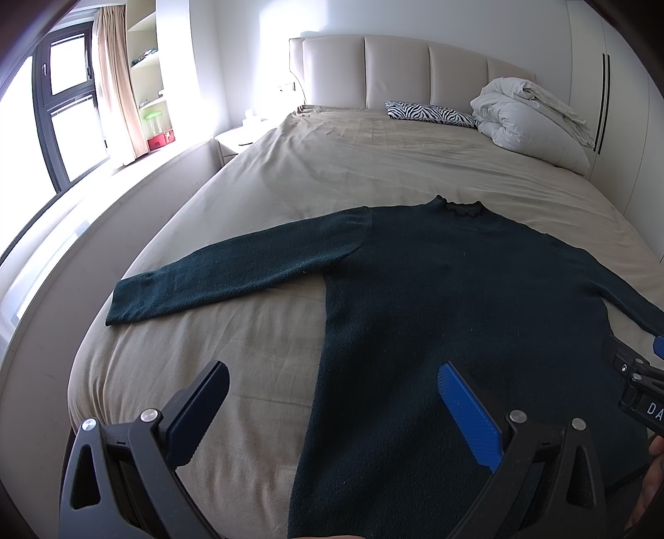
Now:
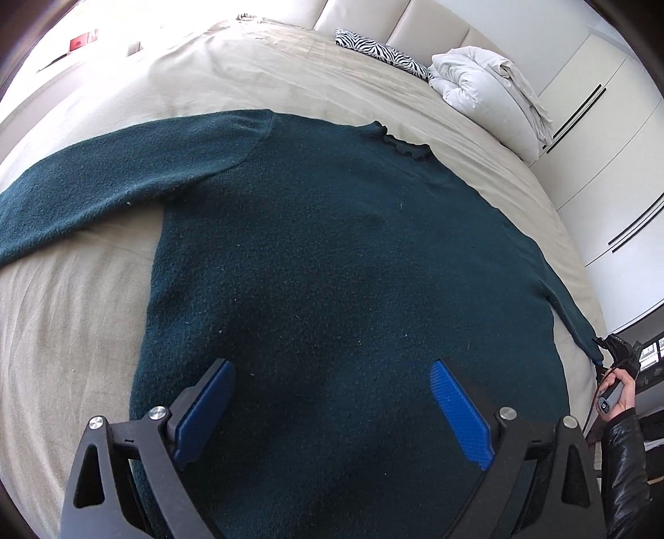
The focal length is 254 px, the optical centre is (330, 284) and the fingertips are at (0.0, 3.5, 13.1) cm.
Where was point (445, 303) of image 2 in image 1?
[500, 310]
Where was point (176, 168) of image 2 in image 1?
[323, 252]
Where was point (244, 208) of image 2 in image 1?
[369, 272]
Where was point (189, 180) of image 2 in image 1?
[335, 259]
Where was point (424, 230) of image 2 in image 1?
[483, 267]
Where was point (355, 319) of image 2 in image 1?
[439, 323]
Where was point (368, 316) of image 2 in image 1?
[447, 322]
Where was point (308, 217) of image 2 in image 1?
[406, 273]
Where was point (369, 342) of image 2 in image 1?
[449, 335]
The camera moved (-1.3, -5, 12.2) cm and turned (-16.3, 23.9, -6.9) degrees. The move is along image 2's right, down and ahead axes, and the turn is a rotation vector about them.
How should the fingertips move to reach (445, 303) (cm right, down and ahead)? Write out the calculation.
In image 1: (500, 310)
Lens distortion: too large to triangulate
Depth ≈ 18.9 cm
Right of the camera ≈ 9.2 cm
Down from the camera ≈ 1.6 cm
From the fingertips = (right, down, depth) - fingertips = (9.2, 1.6, 18.9) - (0.0, 3.5, 13.1) = (9.2, -1.9, 5.8) cm
If I closed now, would that point be between the fingertips? no
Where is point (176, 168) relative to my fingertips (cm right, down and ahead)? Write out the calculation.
In image 1: (323, 252)
Lens distortion: too large to triangulate
Depth ≈ 14.2 cm
Right of the camera ≈ -10.9 cm
Down from the camera ≈ -8.2 cm
From the fingertips = (right, down, depth) - fingertips = (-10.9, -8.2, 14.2) - (0.0, 3.5, 13.1) = (-10.9, -11.7, 1.1) cm
If I closed now, would that point be between the fingertips? no
